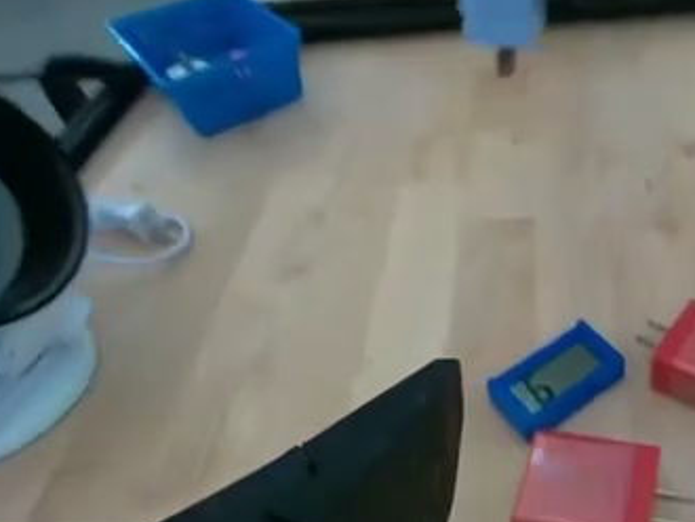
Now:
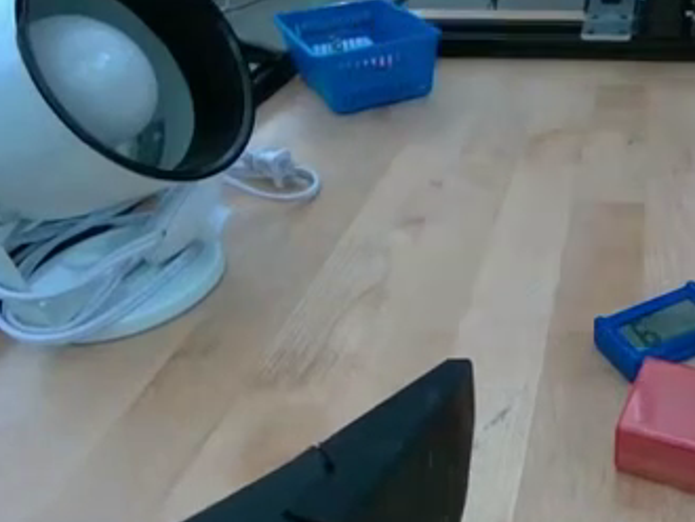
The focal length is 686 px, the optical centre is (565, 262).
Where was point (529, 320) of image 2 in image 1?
hidden
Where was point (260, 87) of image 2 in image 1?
[104, 116]
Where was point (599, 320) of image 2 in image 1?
[490, 382]
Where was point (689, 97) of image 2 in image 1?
[575, 73]
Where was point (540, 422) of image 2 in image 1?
hidden
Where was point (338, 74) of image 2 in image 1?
[193, 95]
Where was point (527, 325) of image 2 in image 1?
hidden
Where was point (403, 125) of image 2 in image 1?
[275, 142]
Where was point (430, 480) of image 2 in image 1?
on the gripper
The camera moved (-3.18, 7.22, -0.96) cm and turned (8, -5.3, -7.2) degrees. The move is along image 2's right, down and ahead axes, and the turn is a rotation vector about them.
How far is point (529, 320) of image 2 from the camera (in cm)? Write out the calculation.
Match in image 1: hidden, so can't triangulate
Depth by eye: about 35.6 cm
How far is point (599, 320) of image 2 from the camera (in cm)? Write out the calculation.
Match in image 1: (490, 382)
Lens distortion: small
With the camera's turn undone = (490, 382) rotated by (-8, 5.3, 7.2) degrees = (531, 476)
Parallax in y = 476 - 320 = 156 px
Pixels from centre = 476 - 262 = 214 px
Depth = (focal length * move down - pixels from centre * move ahead) / parallax = (686 * 7.22 - 214 * (-0.96)) / 156 = (4952.92 - (-205.44)) / 156 = 5158.36 / 156 = 33.1 cm
